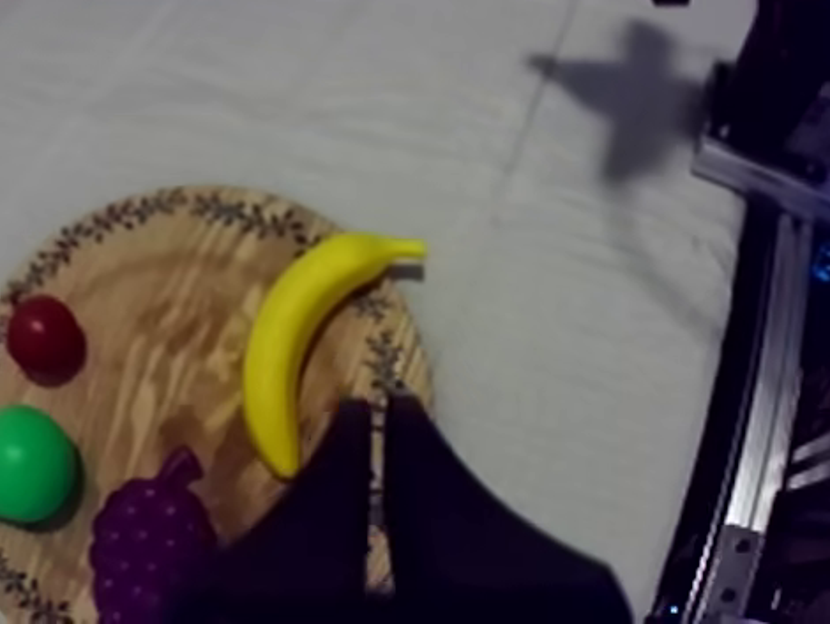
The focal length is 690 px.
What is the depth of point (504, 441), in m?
0.380
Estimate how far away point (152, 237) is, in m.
0.468
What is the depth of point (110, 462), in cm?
40.0
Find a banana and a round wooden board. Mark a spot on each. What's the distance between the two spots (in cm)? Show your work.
Banana: at (348, 260), depth ≈ 40.1 cm
Round wooden board: at (163, 267), depth ≈ 45.9 cm
Gap in the image plane ≈ 13.0 cm
Depth gap = 45.9 - 40.1 = 5.8 cm
Distance = √(gap in the image plane² + depth gap²) = √(13.0² + 5.8²) = 14.2 cm
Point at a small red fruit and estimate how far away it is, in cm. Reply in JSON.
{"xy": [48, 342], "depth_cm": 39.6}
